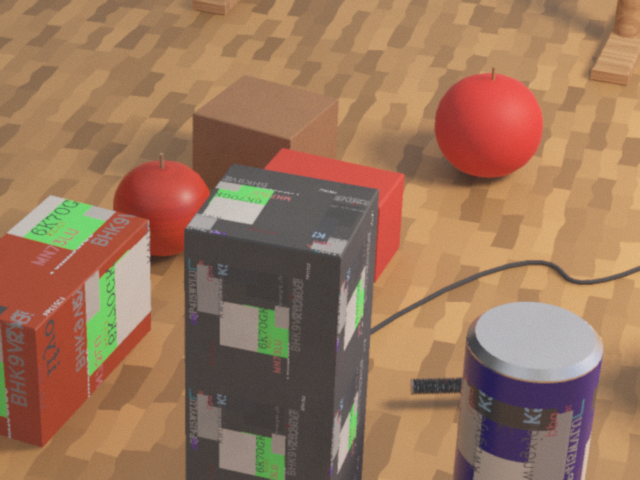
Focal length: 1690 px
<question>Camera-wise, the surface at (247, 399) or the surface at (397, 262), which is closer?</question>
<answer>surface at (247, 399)</answer>
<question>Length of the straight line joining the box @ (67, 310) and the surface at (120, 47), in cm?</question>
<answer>50.2</answer>
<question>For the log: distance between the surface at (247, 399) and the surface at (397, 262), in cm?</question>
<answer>35.2</answer>
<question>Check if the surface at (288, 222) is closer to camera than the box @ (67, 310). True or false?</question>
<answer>True</answer>
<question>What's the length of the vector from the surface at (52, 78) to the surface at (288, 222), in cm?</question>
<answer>62.7</answer>
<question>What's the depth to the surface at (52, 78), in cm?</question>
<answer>132.0</answer>
